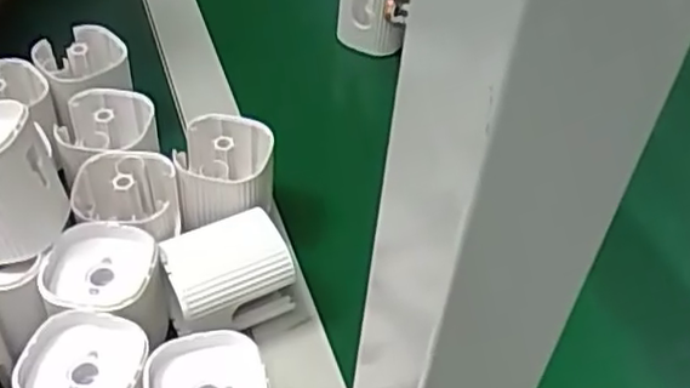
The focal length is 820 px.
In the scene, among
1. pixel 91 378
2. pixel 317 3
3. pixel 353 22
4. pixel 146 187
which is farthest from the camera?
pixel 317 3

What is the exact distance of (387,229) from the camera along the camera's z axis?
42.6 centimetres

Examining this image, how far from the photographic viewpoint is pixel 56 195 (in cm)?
41.6

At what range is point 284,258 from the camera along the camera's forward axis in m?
0.433

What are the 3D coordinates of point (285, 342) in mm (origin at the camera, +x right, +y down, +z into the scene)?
(-33, 83, 458)

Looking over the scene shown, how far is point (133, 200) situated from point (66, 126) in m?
0.065

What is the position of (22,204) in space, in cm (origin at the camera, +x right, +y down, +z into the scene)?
(-15.8, 0.5, 39.6)

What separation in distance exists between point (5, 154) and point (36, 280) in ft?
0.215

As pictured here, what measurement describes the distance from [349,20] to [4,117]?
315 mm

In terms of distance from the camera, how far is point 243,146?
0.495m

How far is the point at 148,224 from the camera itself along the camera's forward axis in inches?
17.05

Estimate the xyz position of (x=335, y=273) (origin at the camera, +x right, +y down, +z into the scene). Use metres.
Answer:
(-0.006, 0.048, 0.496)

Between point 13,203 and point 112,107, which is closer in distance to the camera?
point 13,203

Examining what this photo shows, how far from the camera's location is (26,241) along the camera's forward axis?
0.407m

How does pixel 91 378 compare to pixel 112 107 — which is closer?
pixel 91 378

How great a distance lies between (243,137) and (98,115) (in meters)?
0.088

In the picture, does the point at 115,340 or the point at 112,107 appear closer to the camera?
the point at 115,340

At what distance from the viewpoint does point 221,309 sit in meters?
0.432

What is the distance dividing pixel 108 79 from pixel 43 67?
0.052 meters

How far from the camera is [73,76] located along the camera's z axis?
0.526m

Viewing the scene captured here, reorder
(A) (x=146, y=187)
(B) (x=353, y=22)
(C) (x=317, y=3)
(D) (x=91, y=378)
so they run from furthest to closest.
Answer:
(C) (x=317, y=3), (B) (x=353, y=22), (A) (x=146, y=187), (D) (x=91, y=378)

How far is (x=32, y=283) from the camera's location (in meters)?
0.399

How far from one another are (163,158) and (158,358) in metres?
0.128
